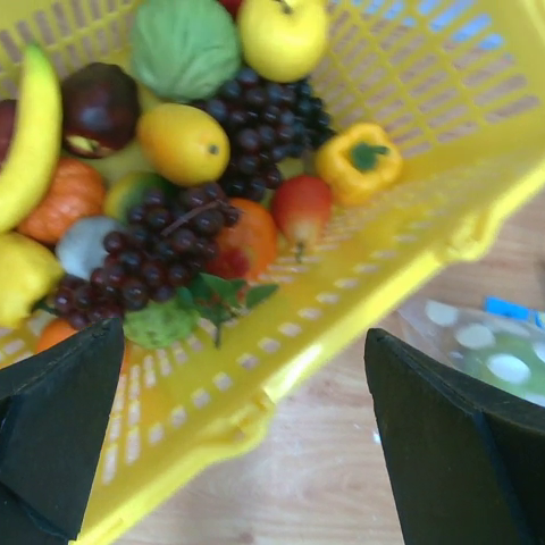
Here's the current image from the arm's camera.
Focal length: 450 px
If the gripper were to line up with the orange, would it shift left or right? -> Left.
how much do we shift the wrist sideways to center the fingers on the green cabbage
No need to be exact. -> Left 0.06 m.
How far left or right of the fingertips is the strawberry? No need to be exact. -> Right 0.05 m.
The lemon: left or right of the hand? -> Left.
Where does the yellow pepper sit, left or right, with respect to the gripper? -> Right.
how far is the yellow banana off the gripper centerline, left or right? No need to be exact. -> Left 0.18 m.
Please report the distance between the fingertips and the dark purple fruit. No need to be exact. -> 0.29 m.
